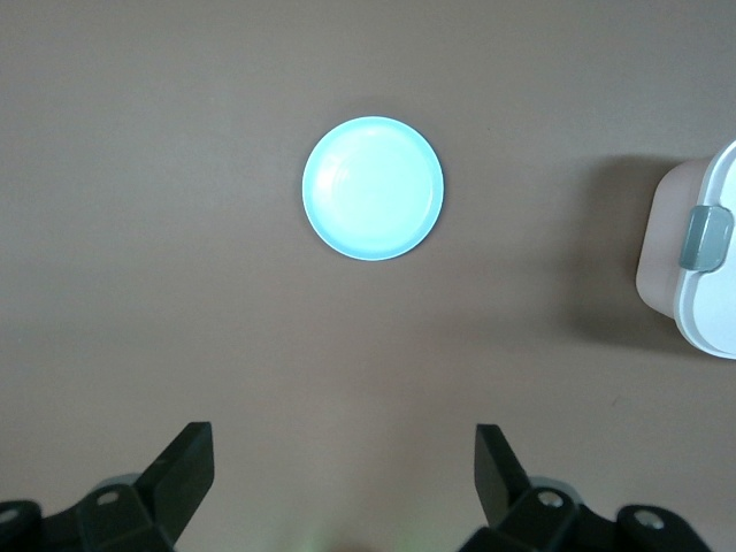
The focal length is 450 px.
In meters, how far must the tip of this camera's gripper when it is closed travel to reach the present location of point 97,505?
0.083

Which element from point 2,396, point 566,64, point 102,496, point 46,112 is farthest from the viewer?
point 2,396

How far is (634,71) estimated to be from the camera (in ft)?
1.842

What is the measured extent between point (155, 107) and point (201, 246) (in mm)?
195

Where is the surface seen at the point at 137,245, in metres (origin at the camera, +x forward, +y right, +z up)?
(0.630, -0.333, 0.050)

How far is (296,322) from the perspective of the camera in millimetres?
638

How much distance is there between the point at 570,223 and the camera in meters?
0.596

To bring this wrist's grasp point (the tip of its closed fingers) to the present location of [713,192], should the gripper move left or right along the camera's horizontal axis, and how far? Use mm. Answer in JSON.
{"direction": "right", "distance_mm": 348}

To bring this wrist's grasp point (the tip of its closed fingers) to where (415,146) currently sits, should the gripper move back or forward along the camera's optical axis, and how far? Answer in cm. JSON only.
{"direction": "forward", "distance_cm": 41.3}

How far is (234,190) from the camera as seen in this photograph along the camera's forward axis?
0.611m

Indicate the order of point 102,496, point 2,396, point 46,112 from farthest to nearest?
point 2,396, point 46,112, point 102,496

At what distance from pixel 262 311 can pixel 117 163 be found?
0.284 m

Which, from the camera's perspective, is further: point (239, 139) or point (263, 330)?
point (263, 330)

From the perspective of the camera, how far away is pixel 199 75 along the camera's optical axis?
58.7 centimetres

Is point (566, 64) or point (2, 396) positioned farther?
point (2, 396)

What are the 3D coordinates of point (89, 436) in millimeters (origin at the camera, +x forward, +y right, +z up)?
(683, -437, -241)

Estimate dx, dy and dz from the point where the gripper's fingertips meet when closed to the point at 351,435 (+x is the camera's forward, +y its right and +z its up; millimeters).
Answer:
(498, -20, -167)

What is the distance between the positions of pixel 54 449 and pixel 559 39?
936mm

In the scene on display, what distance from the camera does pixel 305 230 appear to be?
61.5cm

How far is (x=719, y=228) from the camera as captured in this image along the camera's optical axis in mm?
436

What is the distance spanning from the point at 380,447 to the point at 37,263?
0.569 meters

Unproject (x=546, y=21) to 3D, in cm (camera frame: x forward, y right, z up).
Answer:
(55.7, 22.1, 32.7)

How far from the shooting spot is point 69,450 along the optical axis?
2.259ft

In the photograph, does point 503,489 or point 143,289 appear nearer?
point 503,489

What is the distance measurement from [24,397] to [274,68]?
61.7 centimetres

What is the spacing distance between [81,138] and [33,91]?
0.085 metres

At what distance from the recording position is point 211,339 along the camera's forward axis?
0.648 meters
